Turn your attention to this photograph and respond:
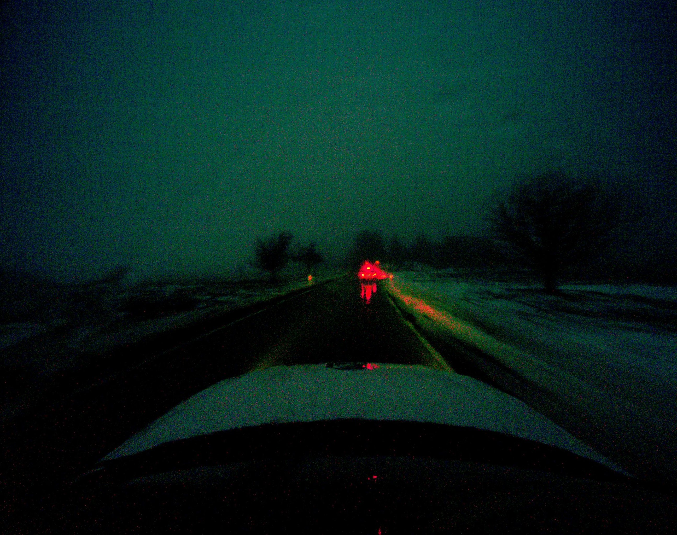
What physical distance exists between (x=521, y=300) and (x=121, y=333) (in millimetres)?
13306

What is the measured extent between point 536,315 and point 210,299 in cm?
1544

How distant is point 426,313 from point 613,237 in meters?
8.99

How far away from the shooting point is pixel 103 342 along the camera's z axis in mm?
5424

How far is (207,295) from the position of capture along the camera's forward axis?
58.3 ft

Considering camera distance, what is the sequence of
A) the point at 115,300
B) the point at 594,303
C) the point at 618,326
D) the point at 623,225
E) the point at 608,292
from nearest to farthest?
the point at 618,326 < the point at 594,303 < the point at 623,225 < the point at 608,292 < the point at 115,300

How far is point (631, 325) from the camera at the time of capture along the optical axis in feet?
20.5

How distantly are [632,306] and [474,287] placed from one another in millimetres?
8502

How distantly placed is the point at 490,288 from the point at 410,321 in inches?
448

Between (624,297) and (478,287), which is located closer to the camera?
(624,297)

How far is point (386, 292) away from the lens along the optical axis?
1487cm

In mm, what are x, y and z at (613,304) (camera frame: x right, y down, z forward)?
(10046, 1427, 9427)

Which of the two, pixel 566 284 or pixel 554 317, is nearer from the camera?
pixel 554 317

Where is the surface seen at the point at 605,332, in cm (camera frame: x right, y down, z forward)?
(599, 151, 580)

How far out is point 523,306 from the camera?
925 centimetres

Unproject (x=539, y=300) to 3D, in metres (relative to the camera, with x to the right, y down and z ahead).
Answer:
(8.01, 1.38, 10.35)

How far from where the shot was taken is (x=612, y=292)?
461 inches

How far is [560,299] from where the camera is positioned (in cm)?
1026

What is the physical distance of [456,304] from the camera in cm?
979

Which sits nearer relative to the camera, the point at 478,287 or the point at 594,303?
the point at 594,303

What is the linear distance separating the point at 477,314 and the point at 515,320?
953 millimetres

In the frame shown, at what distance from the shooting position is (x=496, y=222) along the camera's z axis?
1236 cm

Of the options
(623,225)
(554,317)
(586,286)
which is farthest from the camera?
(586,286)
